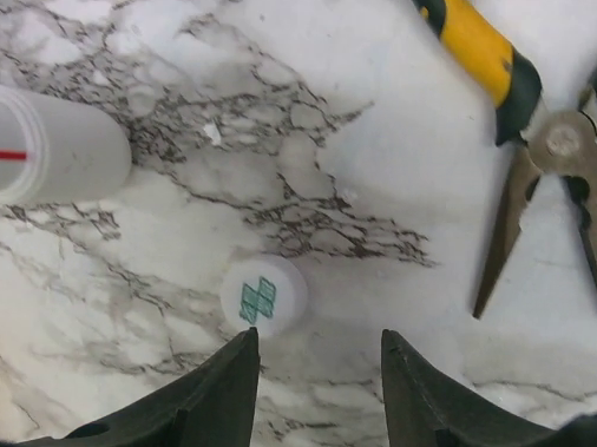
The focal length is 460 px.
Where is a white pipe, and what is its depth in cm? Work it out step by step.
Location: (38, 144)
Opposite edges: (43, 94), (43, 203)
Apparent span = 203 - 94 = 109 px
Physical span ~ 3.2 cm
Depth = focal length * physical span / apparent span = 460 * 3.2 / 109 = 13.5 cm
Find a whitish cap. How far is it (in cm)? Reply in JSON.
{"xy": [263, 295], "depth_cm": 16.4}
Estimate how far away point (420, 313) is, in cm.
16.6
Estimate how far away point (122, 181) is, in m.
0.17
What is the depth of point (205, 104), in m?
0.17
